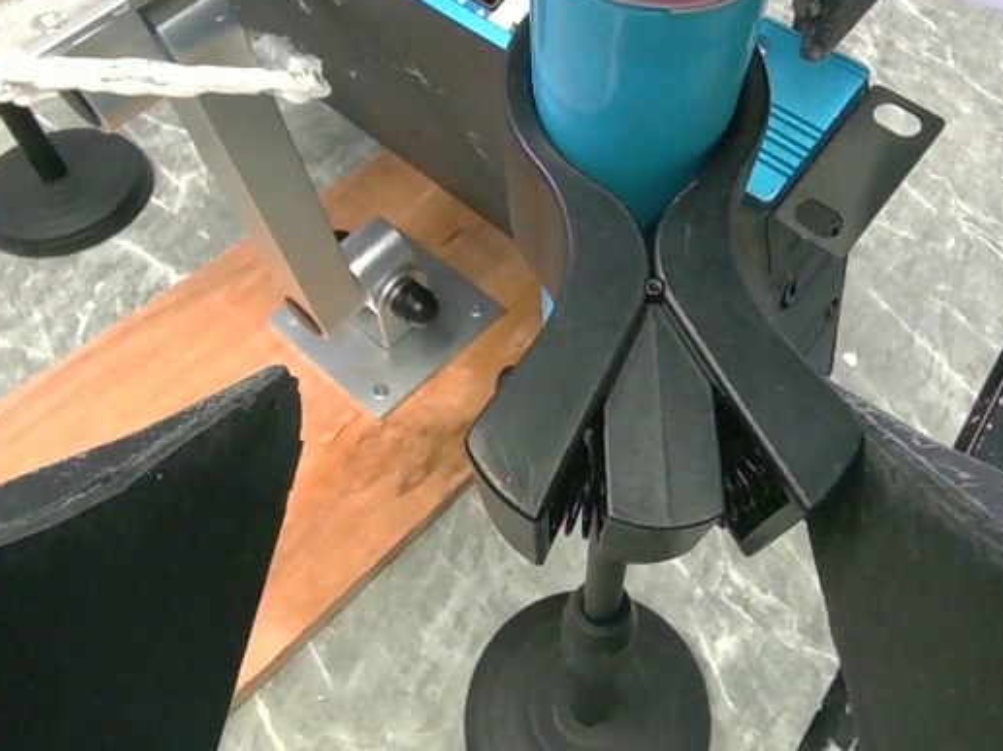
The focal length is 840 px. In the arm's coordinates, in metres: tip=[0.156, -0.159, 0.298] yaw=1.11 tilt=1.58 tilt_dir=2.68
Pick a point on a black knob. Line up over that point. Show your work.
Black knob: at (414, 303)
Spot straight below the gripper: (545, 388)
Offset right in the picture ~ -0.080 m
Offset up in the picture ~ 0.197 m
Picture right, in the arm's axes = (cos(yaw), sin(yaw)) = (cos(1.11), sin(1.11)) = (0.445, 0.896)
Picture up, in the arm's axes = (-sin(yaw), cos(yaw)) = (-0.896, 0.445)
Move = offset right * picture right + offset up * picture up = -0.080 * (0.445, 0.896) + 0.197 * (-0.896, 0.445) = (-0.212, 0.016) m
Target = tip + move = (0.156, -0.159) + (-0.212, 0.016) = (-0.056, -0.143) m
Distance to move = sqrt((-0.212)**2 + 0.016**2) = 0.213 m
Lined up to begin with (within 0.02 m)? 0.213 >= 0.02, so no
